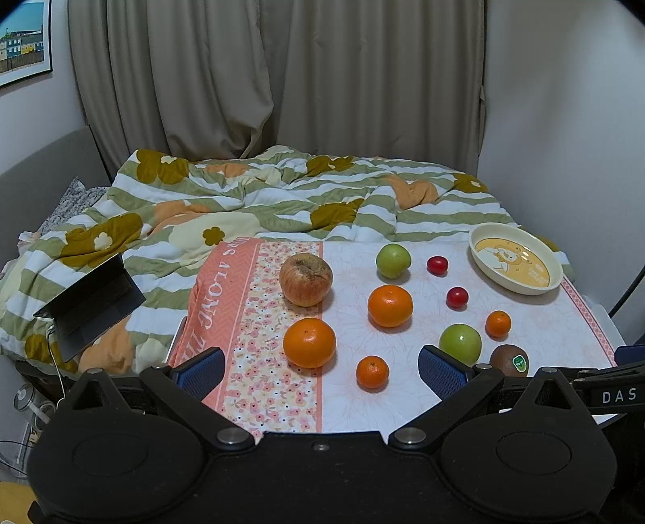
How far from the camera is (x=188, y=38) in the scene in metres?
0.947

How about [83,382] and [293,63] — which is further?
[293,63]

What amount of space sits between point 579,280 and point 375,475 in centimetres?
116.0

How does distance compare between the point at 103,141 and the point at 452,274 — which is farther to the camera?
the point at 103,141

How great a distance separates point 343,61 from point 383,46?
215mm

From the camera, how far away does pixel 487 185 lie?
1344 millimetres

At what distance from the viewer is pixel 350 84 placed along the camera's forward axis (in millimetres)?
1270

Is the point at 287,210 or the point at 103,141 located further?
the point at 103,141

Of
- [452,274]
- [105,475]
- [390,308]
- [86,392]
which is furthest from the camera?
[452,274]

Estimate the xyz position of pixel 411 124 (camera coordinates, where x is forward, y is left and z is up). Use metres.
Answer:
(1.403, -0.473, 0.837)

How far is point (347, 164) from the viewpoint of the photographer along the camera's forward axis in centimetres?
130.1

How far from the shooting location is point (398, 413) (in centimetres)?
29.7

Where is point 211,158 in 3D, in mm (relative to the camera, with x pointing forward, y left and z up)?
(1386, 574, 634)

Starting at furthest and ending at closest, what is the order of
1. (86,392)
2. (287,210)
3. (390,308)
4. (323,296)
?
(287,210)
(323,296)
(390,308)
(86,392)

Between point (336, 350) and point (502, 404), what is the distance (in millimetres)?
283

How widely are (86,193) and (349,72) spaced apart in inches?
55.22

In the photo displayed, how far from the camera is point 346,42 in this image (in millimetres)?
1109

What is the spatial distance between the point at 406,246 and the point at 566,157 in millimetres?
860

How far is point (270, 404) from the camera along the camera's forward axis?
1.009ft

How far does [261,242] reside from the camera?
1.749 ft

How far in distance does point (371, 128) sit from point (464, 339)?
4.633 feet

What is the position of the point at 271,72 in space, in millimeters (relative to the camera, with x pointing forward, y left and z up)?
(1184, 248, 1009)

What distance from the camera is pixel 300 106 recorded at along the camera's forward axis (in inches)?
52.19
